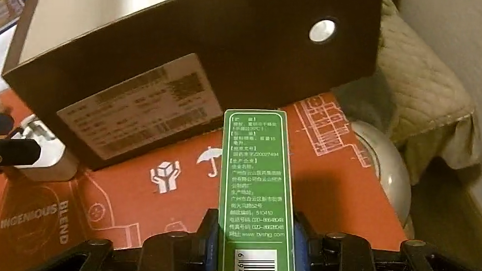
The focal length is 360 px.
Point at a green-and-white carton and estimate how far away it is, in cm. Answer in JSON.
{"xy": [257, 209], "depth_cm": 13.1}
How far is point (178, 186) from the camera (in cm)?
25.2
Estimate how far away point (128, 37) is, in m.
0.19
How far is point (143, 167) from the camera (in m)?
0.27
